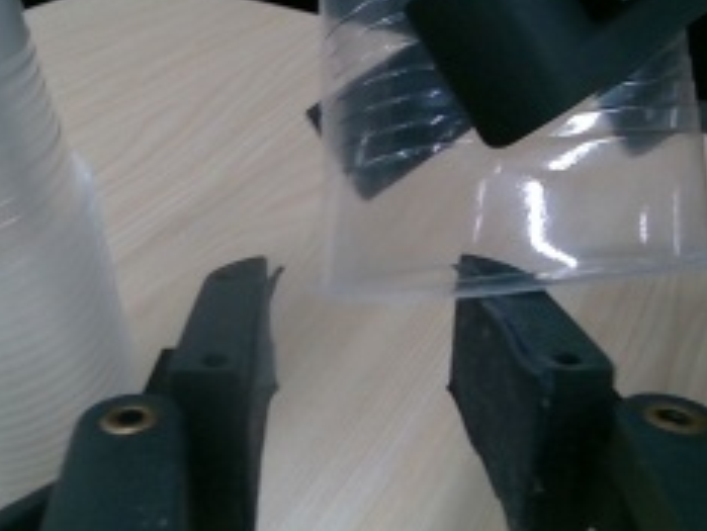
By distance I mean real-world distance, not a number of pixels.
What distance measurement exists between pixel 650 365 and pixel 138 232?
0.228 meters

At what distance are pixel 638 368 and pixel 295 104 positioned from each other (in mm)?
255

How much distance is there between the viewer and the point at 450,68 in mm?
90

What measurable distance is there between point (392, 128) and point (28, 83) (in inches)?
3.44

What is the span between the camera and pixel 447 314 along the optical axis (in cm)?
27.8

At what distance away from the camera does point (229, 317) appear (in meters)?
0.088

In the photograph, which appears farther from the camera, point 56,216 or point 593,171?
point 56,216

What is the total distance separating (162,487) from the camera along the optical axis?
0.199 feet

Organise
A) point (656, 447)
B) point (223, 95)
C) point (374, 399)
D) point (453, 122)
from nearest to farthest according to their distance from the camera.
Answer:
point (656, 447)
point (453, 122)
point (374, 399)
point (223, 95)

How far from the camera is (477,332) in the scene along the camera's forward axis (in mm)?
95

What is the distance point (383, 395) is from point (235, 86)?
26.9 centimetres

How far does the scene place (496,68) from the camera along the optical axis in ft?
0.286

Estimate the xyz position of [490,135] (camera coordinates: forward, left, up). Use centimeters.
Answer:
(9.1, -1.8, 1.8)

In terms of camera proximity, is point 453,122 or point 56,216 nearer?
point 453,122

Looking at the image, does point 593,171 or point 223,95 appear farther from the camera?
point 223,95

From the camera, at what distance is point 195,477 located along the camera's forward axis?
0.252 feet

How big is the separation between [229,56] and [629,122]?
0.416m

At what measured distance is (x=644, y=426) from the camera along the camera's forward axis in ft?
0.236

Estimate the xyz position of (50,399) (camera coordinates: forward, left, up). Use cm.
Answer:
(17.3, 8.3, -3.6)

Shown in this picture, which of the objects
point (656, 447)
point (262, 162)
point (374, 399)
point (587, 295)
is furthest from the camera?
point (262, 162)

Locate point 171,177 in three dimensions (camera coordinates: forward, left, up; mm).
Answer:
(345, 97, 47)

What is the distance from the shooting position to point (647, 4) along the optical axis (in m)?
0.091
